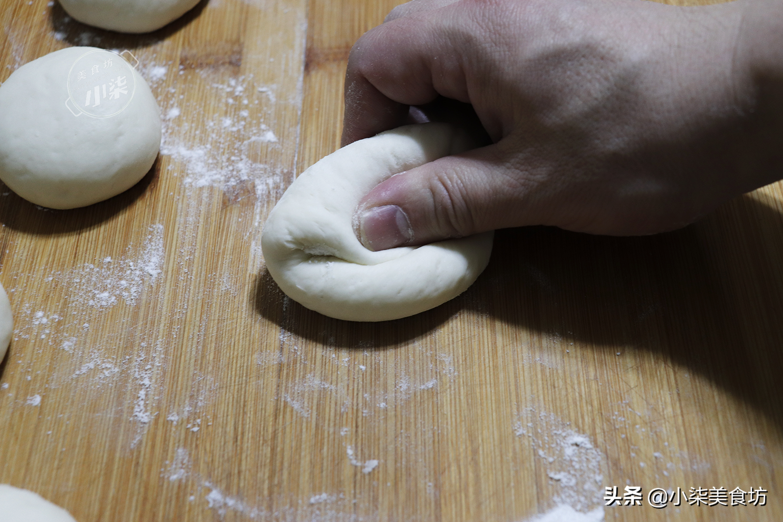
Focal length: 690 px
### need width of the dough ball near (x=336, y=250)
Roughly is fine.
About 7 cm.

